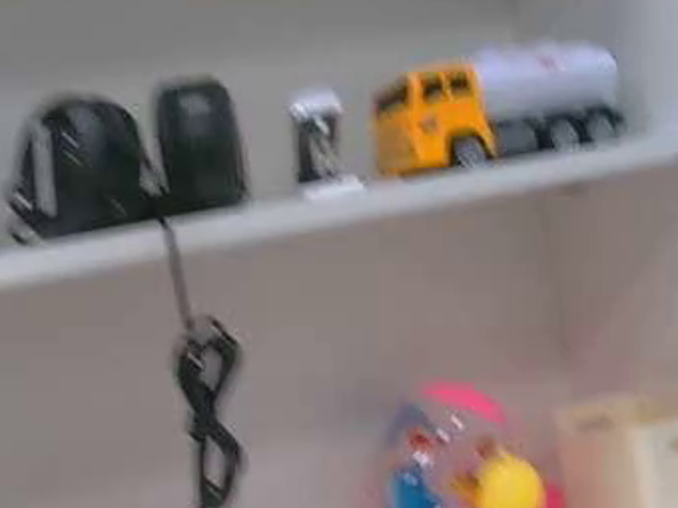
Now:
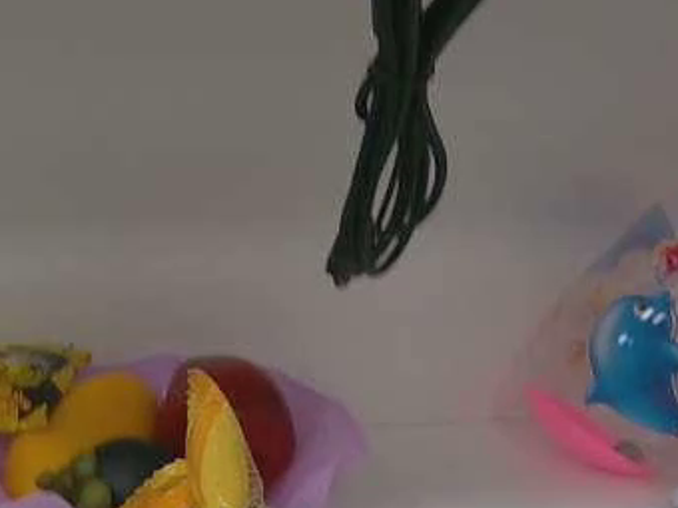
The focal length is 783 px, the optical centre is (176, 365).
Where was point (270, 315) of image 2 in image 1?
out of view
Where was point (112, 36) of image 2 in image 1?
[39, 373]
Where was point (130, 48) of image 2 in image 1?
[52, 377]
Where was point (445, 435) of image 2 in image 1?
out of view
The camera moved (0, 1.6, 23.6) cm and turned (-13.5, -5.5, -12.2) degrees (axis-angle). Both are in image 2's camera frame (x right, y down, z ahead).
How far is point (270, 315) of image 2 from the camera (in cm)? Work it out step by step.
Match in image 1: out of view, so can't triangulate
Estimated depth ≈ 51.1 cm
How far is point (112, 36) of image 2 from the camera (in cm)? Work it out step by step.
Match in image 1: (39, 373)
Lens distortion: small
Corrected for the turn = (39, 373) rotated by (13.5, 5.5, 12.2) degrees = (134, 166)
Disparity in y = 166 − 36 = 130 px
Pixels from centre = 166 − 365 = -199 px
Depth = (focal length × move down − pixels from centre × move ahead) ÷ disparity = (783 × 1.6 − (-199) × 23.6) ÷ 130 = (1252.8 − (-4696.4)) ÷ 130 = 5949.2 ÷ 130 = 45.8 cm
